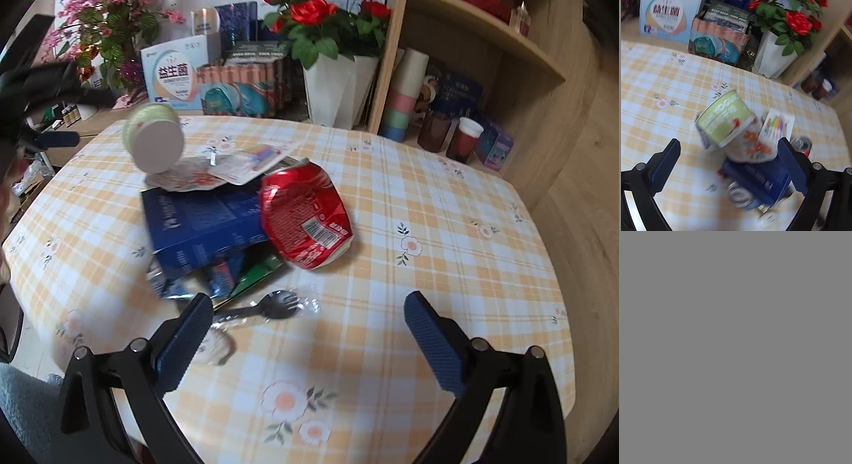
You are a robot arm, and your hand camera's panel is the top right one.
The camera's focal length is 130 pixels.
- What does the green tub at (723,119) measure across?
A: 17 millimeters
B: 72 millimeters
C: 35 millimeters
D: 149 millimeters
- B
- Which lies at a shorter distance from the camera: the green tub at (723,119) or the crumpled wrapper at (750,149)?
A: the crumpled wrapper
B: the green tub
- B
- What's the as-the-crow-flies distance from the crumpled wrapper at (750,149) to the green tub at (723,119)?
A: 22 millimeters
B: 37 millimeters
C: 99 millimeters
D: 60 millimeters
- C
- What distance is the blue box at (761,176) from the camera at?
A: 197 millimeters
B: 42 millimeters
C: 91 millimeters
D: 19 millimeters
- A
